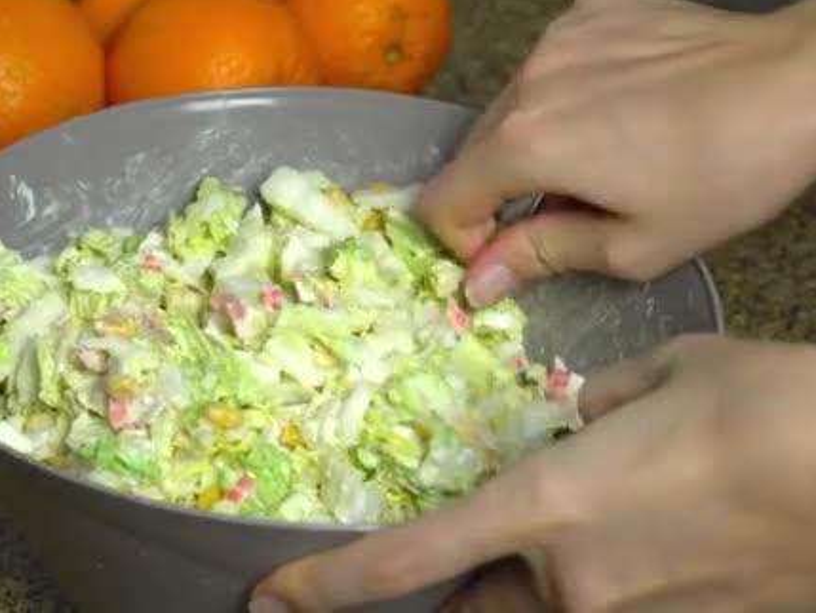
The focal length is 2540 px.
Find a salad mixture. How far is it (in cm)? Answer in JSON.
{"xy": [255, 356], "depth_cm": 83.8}
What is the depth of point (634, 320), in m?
0.844
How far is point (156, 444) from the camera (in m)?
0.798
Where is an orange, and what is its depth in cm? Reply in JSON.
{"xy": [208, 40], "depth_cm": 93.4}
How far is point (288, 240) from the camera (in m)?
0.884
